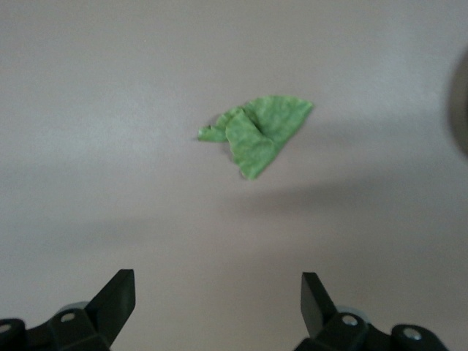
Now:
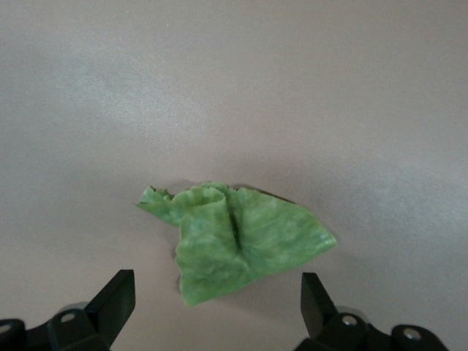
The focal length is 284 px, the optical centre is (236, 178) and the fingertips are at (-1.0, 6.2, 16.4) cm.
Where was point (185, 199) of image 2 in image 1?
[222, 120]
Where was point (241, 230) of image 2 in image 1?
[259, 124]
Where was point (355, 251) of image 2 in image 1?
[326, 105]
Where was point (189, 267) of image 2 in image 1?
[242, 160]
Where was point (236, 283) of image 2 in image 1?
[271, 153]
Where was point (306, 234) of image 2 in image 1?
[294, 108]
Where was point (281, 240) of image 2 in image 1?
[282, 118]
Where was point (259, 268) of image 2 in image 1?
[279, 139]
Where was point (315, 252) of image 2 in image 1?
[303, 115]
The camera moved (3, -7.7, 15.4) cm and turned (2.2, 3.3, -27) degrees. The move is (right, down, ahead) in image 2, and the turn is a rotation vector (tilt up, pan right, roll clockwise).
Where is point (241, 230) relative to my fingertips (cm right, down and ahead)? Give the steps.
Same point in image 1: (259, 124)
Lens distortion: small
Corrected for the turn = (259, 124) rotated by (-2.2, -3.3, 27) degrees = (262, 147)
Parallax in y = 147 − 230 = -83 px
Pixels from centre = 147 − 178 = -31 px
Depth = (focal length × move down − pixels from centre × move ahead) / parallax = (284 × (-7.7) − (-31) × 15.4) / (-83) = (-2186.8 − (-477.4)) / (-83) = -1709.4 / (-83) = 20.6 cm
Right of the camera = (x − centre x) × depth / focal length = (241 − 236) × 20.6 / 284 = 0.4 cm
Down from the camera = (y − centre y) × depth / focal length = (230 − 178) × 20.6 / 284 = 3.8 cm
Offset = (right, down, depth) − fingertips = (0.4, 3.8, 20.6) − (-1.0, 6.2, 16.4) = (1.4, -2.4, 4.2) cm
Is that point where the fingertips would close? no
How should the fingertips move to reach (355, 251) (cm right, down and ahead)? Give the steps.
Same point in image 1: (326, 105)
Lens distortion: small
Corrected for the turn = (326, 105) rotated by (-2.2, -3.3, 27) degrees = (328, 161)
Parallax in y = 161 − 251 = -90 px
Pixels from centre = 161 − 178 = -17 px
Depth = (focal length × move down − pixels from centre × move ahead) / parallax = (284 × (-7.7) − (-17) × 15.4) / (-90) = (-2186.8 − (-261.8)) / (-90) = -1925 / (-90) = 21.4 cm
Right of the camera = (x − centre x) × depth / focal length = (355 − 236) × 21.4 / 284 = 9.0 cm
Down from the camera = (y − centre y) × depth / focal length = (251 − 178) × 21.4 / 284 = 5.5 cm
Offset = (right, down, depth) − fingertips = (9.0, 5.5, 21.4) − (-1.0, 6.2, 16.4) = (10.0, -0.7, 5.0) cm
Is that point where the fingertips would close? no
